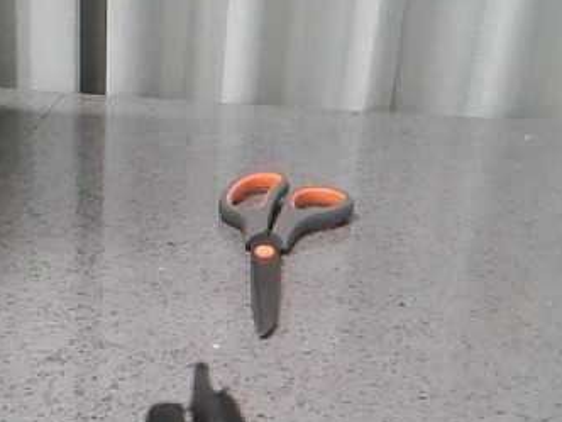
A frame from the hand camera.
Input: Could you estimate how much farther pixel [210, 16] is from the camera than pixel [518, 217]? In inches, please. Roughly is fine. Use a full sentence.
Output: The depth of pixel [210, 16] exceeds that of pixel [518, 217] by 8 inches.
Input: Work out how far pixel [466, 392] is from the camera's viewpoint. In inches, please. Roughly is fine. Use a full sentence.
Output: Pixel [466, 392] appears at a camera distance of 13 inches.
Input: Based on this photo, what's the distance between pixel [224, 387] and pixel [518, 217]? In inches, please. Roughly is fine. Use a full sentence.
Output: The distance of pixel [224, 387] from pixel [518, 217] is about 11 inches.
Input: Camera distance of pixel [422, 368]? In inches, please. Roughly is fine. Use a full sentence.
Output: Looking through the camera, pixel [422, 368] is about 14 inches away.
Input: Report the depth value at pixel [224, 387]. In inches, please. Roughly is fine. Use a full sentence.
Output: The camera sees pixel [224, 387] at a depth of 12 inches.
